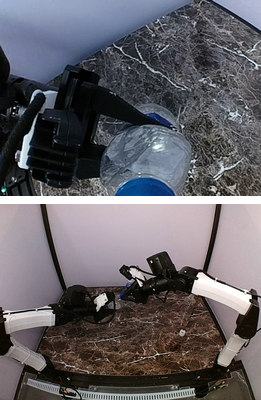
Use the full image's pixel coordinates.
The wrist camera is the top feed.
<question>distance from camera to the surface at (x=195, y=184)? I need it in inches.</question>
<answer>14.8 in</answer>
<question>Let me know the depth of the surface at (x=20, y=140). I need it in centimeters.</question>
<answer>9.8 cm</answer>
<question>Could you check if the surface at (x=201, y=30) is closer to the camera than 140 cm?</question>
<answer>yes</answer>
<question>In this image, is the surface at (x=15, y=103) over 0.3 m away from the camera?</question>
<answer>no</answer>
